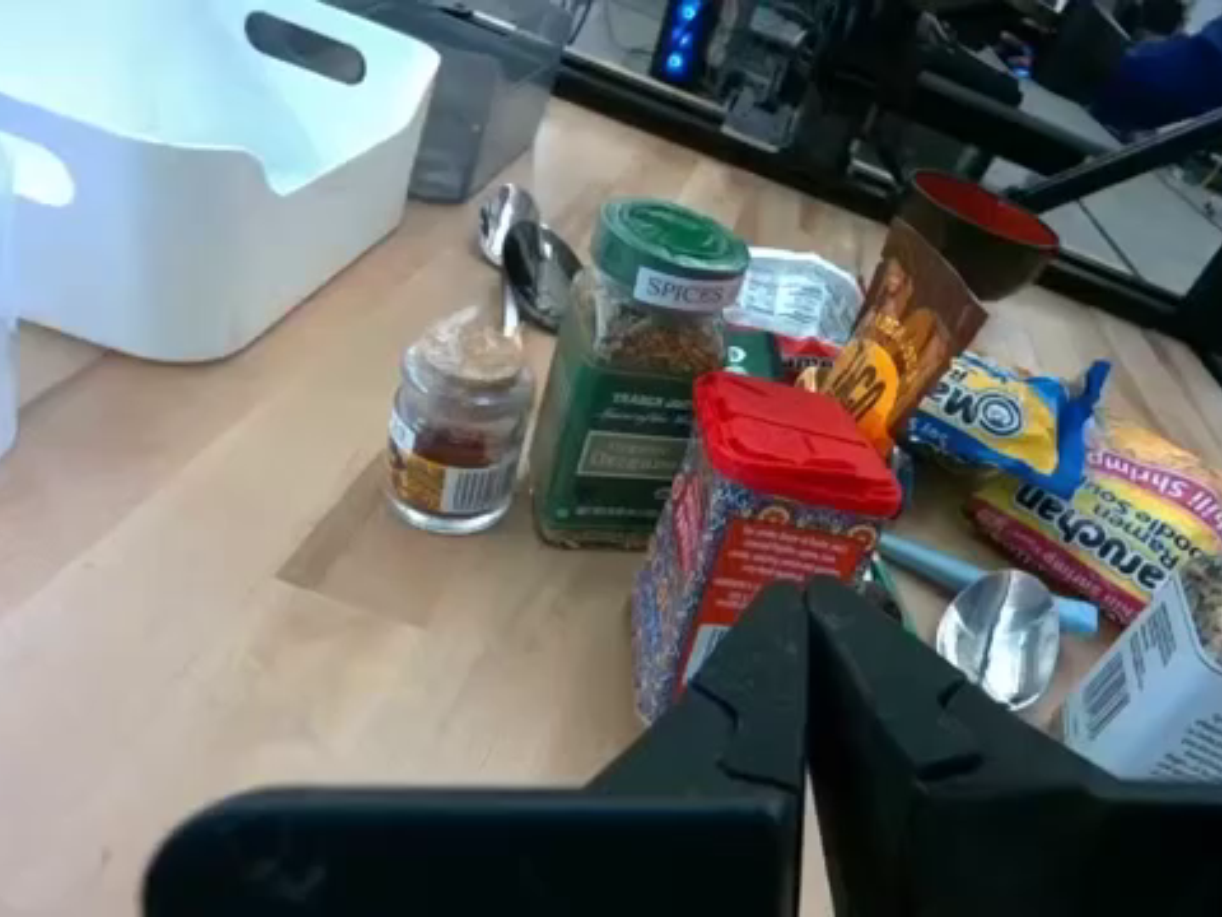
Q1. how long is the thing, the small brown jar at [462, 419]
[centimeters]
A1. about 6.9 cm

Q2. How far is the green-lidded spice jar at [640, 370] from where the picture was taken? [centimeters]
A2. about 23.0 cm

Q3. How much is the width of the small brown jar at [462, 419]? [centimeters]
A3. about 3.8 cm

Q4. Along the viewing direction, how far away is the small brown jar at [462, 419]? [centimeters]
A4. about 23.3 cm

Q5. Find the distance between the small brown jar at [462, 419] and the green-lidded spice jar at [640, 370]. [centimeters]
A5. about 5.3 cm

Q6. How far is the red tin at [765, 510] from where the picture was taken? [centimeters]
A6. about 18.1 cm

